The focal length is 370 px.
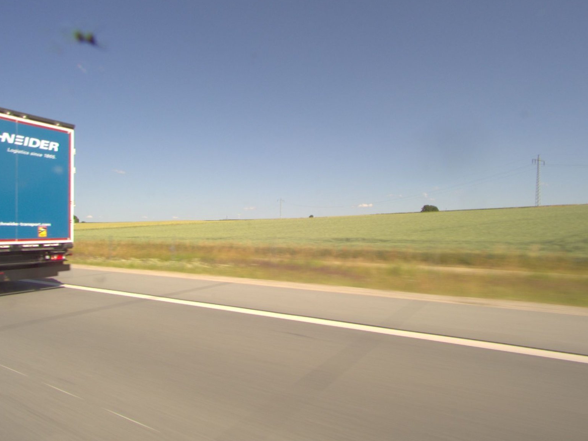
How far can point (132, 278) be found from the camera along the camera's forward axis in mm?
10923

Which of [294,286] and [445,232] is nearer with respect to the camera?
[294,286]

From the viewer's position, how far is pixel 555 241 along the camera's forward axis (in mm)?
29295

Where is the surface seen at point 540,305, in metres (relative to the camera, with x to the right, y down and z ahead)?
(4.74, 1.58, 7.25)

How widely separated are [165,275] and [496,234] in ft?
114

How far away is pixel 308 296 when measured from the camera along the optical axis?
8.19 meters

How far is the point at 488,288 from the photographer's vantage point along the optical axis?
9890 mm

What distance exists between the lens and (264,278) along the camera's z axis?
12.2 m

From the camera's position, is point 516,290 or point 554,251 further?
point 554,251

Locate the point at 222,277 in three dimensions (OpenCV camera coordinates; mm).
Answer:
(-2232, 1677, 11481)

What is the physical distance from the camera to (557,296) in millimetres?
8958

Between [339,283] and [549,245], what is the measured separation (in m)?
22.6

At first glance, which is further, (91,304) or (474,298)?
(474,298)

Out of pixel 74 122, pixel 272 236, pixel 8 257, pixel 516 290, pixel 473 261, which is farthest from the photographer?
pixel 272 236

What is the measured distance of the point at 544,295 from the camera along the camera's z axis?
29.7 feet

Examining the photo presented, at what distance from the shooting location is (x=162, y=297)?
26.6 feet

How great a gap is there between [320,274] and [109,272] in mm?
7140

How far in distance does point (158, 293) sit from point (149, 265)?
7934 millimetres

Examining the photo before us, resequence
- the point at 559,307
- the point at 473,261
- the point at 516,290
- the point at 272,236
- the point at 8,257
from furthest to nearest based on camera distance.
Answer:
the point at 272,236 → the point at 473,261 → the point at 8,257 → the point at 516,290 → the point at 559,307

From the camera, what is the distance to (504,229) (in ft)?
142

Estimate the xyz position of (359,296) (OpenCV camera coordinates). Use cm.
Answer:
(143, 159, 818)

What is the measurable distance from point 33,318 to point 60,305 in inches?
40.8

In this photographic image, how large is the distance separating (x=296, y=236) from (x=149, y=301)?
31.8m
